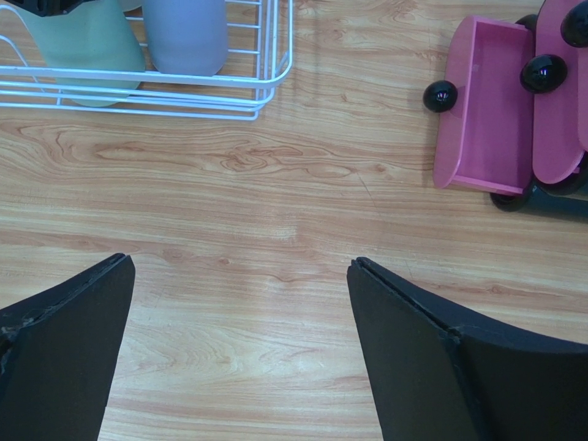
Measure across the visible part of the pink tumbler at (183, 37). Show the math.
Physical size ≈ 7.1 cm
Endpoints: (147, 37), (227, 37)
Apparent size = 227 - 147 = 80 px
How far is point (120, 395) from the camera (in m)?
0.35
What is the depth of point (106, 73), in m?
0.29
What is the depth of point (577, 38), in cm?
26.5
